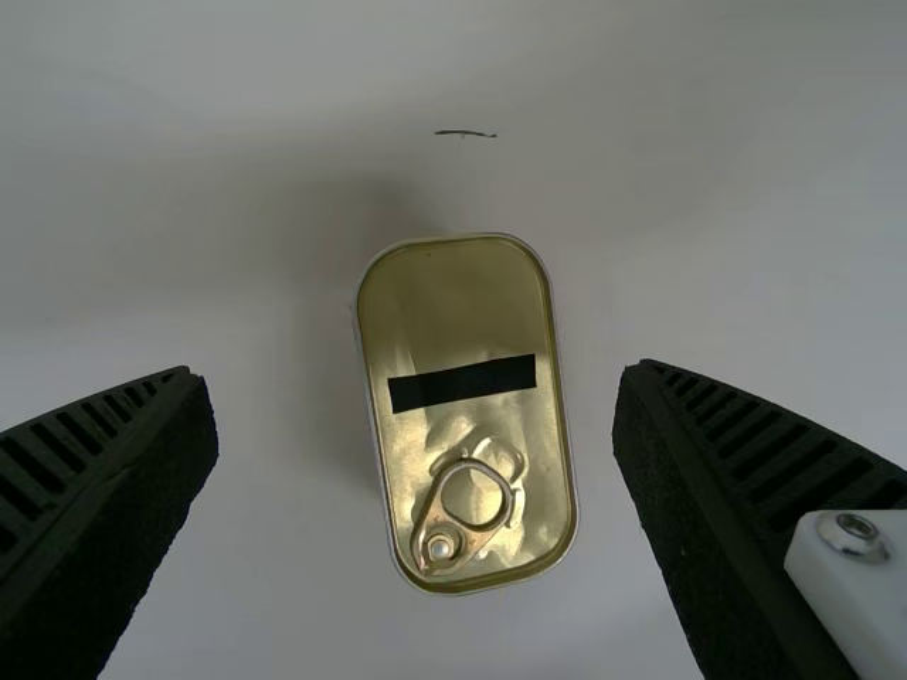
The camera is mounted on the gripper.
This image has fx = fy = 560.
Prompt: For a two-finger grasp, how wide is the gold tin at column 455, row 318? (in centimetres) Digits only.
Response: 5.3

Prompt: length the gold tin at column 455, row 318 please
(in centimetres) Digits only.
Response: 9.5

Prompt: Give me the depth of the gold tin at column 455, row 318. (in centimetres) Digits only.
Response: 14.7

